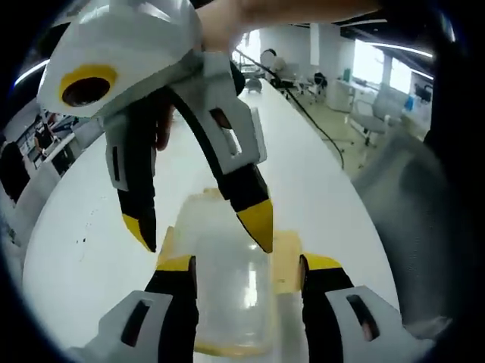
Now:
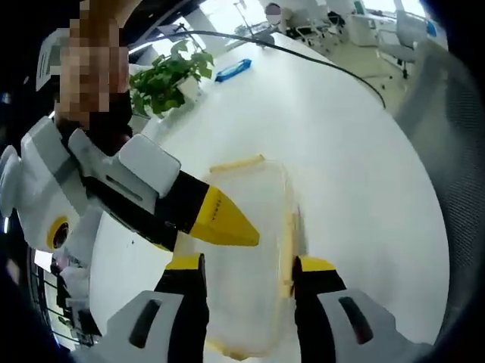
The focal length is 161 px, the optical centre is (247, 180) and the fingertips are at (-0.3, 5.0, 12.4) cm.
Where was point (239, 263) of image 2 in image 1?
[221, 268]
